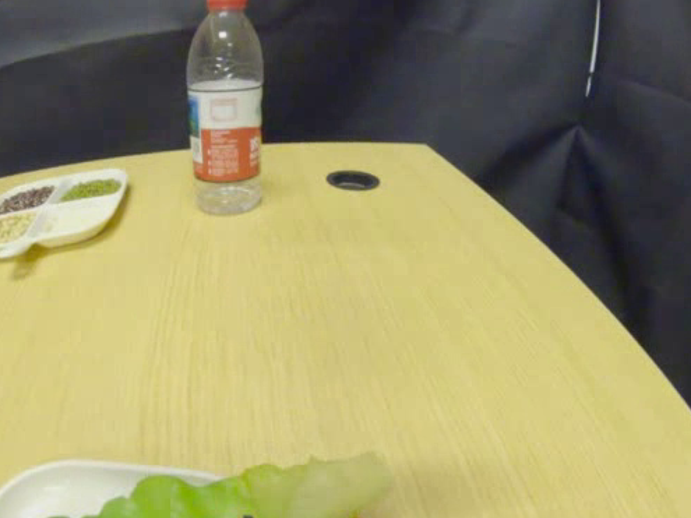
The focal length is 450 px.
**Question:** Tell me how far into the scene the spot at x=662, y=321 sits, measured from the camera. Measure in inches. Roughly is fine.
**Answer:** around 25 in

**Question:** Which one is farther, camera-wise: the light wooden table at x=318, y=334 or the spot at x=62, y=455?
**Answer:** the light wooden table at x=318, y=334

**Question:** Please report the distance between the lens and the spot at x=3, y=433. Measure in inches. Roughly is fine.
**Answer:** around 7 in

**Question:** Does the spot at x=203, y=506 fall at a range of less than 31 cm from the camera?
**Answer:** yes

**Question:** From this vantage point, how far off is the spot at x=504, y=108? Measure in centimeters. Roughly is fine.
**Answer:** around 76 cm

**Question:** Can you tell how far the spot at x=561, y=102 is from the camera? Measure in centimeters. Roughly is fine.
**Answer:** around 74 cm

